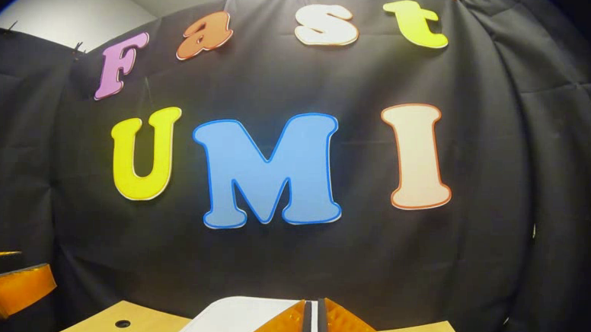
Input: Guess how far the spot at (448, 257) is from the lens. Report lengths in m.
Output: 0.614 meters
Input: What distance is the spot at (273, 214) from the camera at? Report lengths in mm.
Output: 652 millimeters
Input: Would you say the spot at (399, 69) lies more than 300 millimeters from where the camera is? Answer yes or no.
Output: Yes
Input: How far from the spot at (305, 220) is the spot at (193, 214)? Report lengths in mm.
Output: 337 millimeters
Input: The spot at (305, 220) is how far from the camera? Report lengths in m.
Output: 0.645 meters
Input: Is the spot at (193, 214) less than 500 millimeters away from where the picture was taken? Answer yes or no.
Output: No
